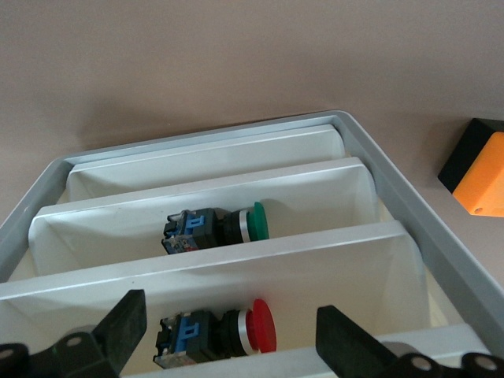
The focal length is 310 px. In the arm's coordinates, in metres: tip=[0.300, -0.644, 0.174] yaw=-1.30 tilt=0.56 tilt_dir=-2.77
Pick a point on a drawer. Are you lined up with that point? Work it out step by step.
Drawer: pixel (236, 272)
Where the gripper would land: (234, 270)
Gap right in the image ~ 0.002 m
Gap up in the image ~ -0.001 m
Image right, in the arm's axes = (cos(yaw), sin(yaw)) = (cos(-1.30), sin(-1.30)) = (0.267, -0.964)
Image up, in the arm's axes = (-sin(yaw), cos(yaw)) = (0.964, 0.267)
Move = gap right * image right + gap up * image up = 0.002 * (0.267, -0.964) + (-0.001) * (0.964, 0.267) = (0.000, -0.002) m
Target = tip + move = (0.300, -0.644) + (0.000, -0.002) = (0.300, -0.646) m
Length of the move = sqrt(0.000**2 + (-0.002)**2) = 0.002 m
Lined up (within 0.02 m)? 0.002 < 0.02, so yes
